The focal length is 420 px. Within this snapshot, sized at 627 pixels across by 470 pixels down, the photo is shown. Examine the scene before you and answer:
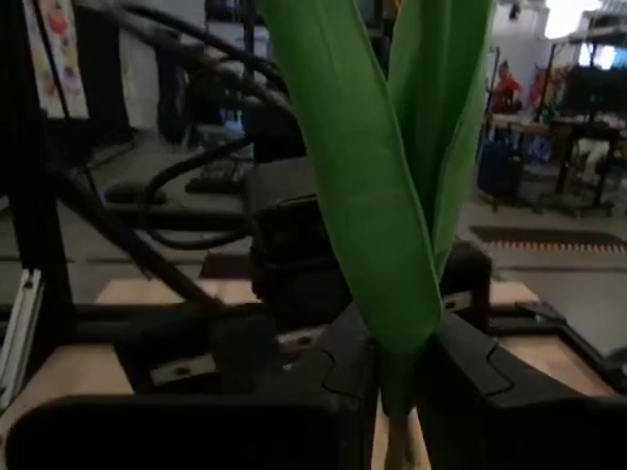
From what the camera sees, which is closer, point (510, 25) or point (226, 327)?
point (226, 327)

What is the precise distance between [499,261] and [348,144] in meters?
3.08

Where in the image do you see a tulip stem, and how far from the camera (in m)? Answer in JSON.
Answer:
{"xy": [392, 391], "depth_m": 0.085}

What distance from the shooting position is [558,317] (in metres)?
0.64

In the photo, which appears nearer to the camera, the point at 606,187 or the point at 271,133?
the point at 271,133

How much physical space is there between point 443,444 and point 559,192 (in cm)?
477.5

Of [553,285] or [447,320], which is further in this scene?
[553,285]

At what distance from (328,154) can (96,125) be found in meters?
4.50

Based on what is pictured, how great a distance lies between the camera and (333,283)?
0.22 m

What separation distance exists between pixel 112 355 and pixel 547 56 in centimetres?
530.6

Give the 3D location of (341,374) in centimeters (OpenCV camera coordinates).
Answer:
(0.4, 2.1, 6.4)

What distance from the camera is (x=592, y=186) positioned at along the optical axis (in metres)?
4.02

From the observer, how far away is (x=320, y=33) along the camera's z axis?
2.61 inches

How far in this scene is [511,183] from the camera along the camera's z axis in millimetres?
4153

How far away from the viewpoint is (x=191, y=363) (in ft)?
0.67

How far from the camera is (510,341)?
607mm

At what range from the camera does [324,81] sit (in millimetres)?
68

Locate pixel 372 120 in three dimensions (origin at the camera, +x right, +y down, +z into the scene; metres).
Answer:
(0.010, -0.019, 0.070)
